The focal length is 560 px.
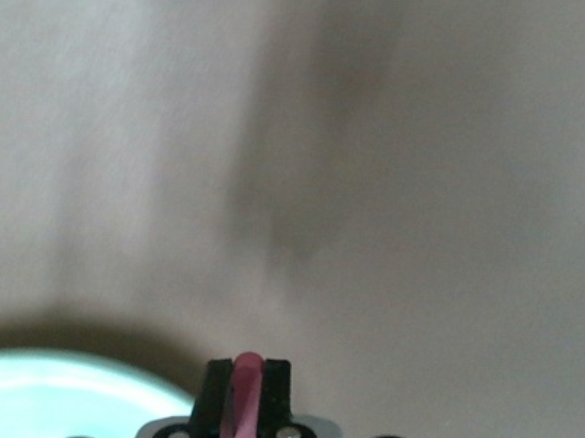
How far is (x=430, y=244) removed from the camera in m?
0.227

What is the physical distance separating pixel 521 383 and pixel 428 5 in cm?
16.9

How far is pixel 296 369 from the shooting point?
0.791 feet

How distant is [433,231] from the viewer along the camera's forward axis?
0.225 meters

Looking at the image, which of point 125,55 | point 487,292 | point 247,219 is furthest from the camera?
point 487,292

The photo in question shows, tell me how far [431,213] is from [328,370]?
0.080 m

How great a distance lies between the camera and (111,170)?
203 mm

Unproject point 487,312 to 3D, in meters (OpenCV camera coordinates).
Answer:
(0.082, 0.039, 0.240)

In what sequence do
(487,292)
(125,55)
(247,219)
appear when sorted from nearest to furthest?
1. (125,55)
2. (247,219)
3. (487,292)

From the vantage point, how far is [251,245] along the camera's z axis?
0.219 m

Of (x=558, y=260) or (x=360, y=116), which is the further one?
(x=558, y=260)

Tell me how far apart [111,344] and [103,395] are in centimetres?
2.0

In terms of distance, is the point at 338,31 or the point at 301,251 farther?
the point at 301,251

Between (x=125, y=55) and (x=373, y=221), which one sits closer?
(x=125, y=55)

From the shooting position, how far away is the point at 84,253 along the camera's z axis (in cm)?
21.3

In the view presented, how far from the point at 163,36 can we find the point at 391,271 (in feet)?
0.412

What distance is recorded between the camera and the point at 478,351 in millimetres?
247

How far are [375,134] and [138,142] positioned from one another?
0.087m

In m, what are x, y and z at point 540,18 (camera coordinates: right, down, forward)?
(0.090, -0.073, 0.199)

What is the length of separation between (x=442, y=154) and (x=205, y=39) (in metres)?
0.098

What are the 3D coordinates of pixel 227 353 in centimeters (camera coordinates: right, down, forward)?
(-2.7, 5.5, 23.5)

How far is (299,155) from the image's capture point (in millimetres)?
209

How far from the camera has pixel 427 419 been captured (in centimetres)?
25.7
